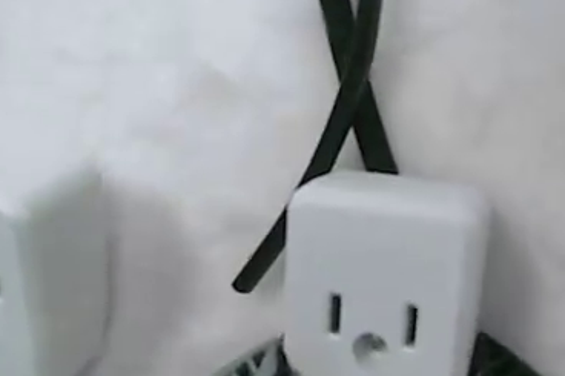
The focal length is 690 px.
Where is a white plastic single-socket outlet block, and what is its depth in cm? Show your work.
Location: (386, 250)
Opposite edges: (285, 318), (474, 340)
Size in pixels = √((474 - 285)² + (340 - 318)²) = 190 px
Actual size ≈ 2.9 cm
Depth = focal length × actual size / size in pixels = 690 × 2.9 / 190 = 10.5 cm
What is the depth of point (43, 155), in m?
0.115
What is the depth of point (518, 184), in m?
0.118
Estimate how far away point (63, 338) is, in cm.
13.4
